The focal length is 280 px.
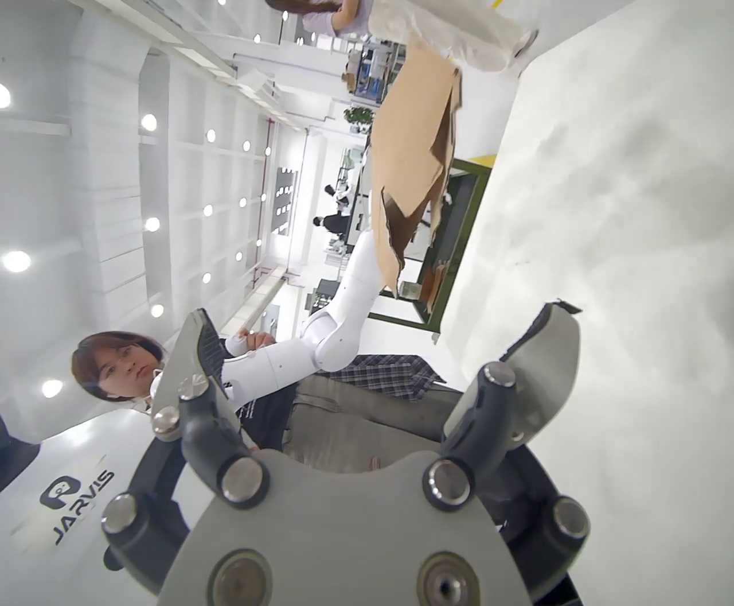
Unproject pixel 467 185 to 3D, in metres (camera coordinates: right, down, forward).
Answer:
(0.438, -0.422, 1.072)

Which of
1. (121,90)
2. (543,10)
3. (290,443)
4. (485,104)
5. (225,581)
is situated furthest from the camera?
(121,90)

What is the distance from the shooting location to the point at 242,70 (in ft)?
14.56

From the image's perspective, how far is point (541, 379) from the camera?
7.6 centimetres

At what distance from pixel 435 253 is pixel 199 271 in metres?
5.22

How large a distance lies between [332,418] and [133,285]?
478.6 cm

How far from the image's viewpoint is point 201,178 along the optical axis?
16.096ft

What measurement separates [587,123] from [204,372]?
49.5 cm

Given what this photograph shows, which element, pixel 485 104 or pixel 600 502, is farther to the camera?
pixel 485 104

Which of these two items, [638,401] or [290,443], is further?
[290,443]

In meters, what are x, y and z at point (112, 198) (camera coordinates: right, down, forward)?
(-3.354, -1.265, 3.571)

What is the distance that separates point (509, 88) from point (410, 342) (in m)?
2.15

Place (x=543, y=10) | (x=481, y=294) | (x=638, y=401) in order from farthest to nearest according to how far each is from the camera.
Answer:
(x=543, y=10), (x=481, y=294), (x=638, y=401)

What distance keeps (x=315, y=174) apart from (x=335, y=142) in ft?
2.70

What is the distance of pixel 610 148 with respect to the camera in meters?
0.29

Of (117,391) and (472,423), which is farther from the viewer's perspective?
(117,391)

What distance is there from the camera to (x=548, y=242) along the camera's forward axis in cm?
37.9

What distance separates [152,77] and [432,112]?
5713 millimetres

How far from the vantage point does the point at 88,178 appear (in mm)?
3270

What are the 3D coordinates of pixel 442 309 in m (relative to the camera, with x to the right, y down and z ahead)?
(0.359, 0.078, 1.145)

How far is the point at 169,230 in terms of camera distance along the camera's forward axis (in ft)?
14.52

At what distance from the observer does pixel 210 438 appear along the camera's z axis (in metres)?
0.07

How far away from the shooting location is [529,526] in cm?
6.4
